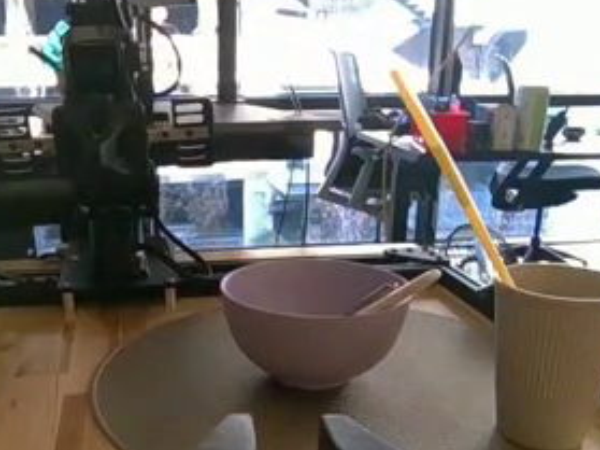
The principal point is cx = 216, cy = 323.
**Question:** Where in 3D space is the cup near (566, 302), relative to the camera? Use the camera axes x right, y down, z forward and give the answer in m.
**Answer:** (0.201, -0.012, 0.413)

